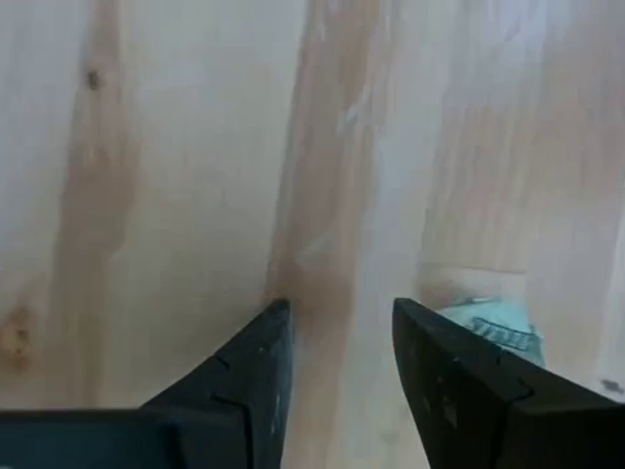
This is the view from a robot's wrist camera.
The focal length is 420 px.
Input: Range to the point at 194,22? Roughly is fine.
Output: Depth: 8 cm.
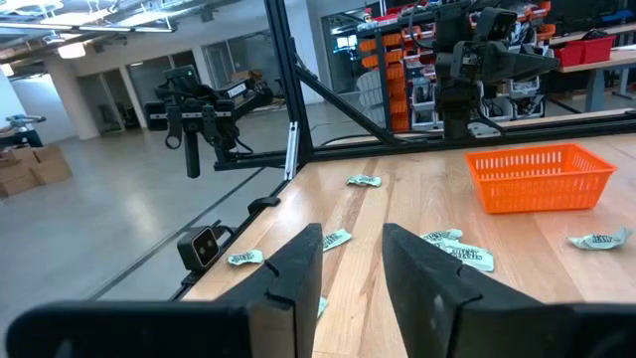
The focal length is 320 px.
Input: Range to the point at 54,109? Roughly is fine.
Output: Depth: 468 cm.
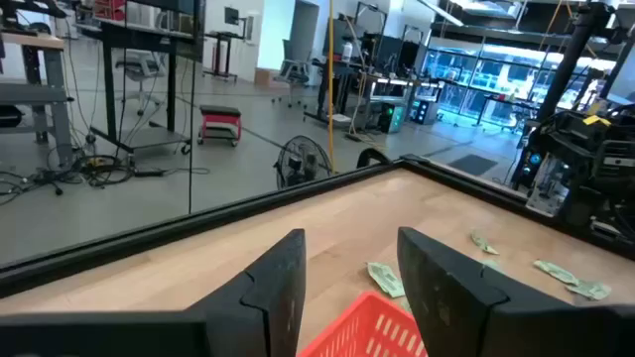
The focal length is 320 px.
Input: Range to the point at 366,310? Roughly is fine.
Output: Depth: 26 cm.
